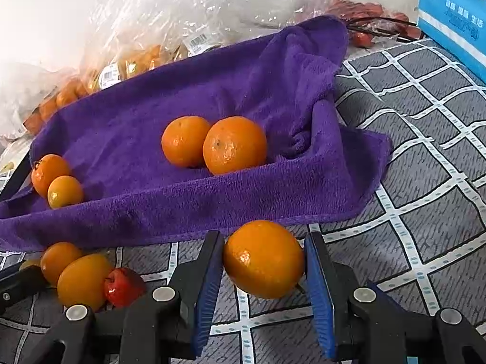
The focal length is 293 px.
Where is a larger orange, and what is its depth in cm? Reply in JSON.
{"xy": [264, 259], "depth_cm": 10.0}
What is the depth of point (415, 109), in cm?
20.2
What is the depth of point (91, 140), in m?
0.297
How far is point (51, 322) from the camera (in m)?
0.138
